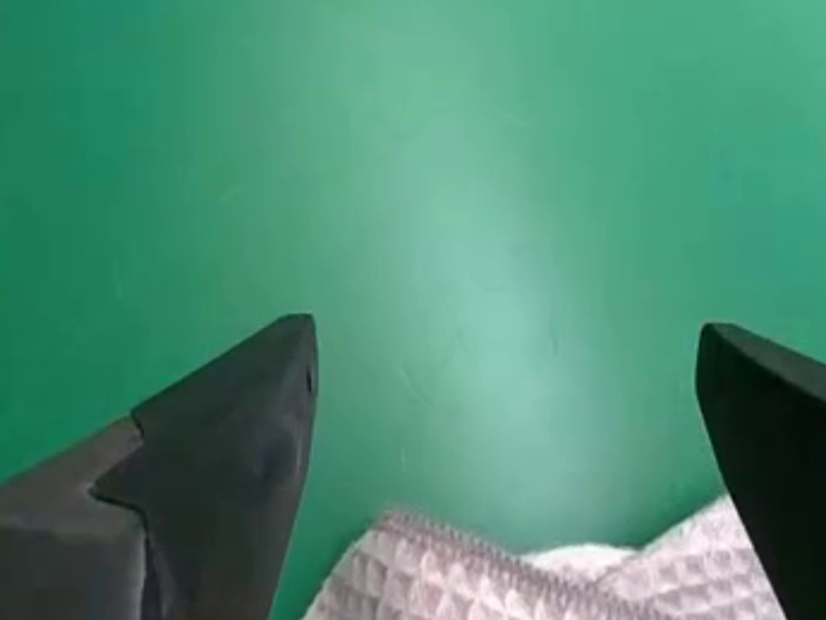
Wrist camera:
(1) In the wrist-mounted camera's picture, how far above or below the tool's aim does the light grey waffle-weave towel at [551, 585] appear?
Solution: Down by 111 millimetres.
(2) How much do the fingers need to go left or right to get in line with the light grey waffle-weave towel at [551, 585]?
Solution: Right by 20 millimetres.
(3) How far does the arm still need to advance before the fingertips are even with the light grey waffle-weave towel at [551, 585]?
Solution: 66 millimetres.
